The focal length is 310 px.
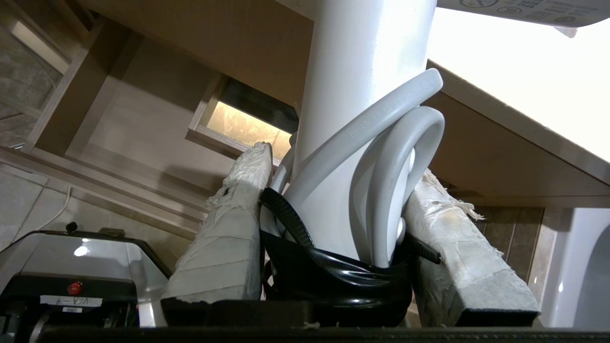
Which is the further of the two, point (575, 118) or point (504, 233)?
point (504, 233)

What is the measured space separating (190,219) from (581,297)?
2.695ft

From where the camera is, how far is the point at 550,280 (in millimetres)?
629

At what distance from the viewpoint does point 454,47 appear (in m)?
0.34

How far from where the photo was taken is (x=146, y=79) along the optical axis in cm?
74.4

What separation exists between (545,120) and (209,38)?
0.49 metres

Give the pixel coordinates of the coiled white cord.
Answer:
(396, 156)

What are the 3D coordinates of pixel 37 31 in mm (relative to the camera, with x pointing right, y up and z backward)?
(-551, 290, -629)

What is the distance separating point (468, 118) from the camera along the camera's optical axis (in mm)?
406

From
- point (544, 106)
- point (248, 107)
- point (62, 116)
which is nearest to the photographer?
point (544, 106)

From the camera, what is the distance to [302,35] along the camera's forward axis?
39.5cm

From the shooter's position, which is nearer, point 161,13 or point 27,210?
point 161,13

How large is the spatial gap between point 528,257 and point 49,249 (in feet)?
3.42

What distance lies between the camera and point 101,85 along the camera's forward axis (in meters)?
0.71

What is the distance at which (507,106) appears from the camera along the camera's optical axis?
0.35 meters

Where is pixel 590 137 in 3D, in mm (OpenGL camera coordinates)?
(358, 43, -380)

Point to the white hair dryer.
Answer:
(353, 95)

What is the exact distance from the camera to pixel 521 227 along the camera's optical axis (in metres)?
0.70

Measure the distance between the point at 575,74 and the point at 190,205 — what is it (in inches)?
29.58

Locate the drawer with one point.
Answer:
[143,129]
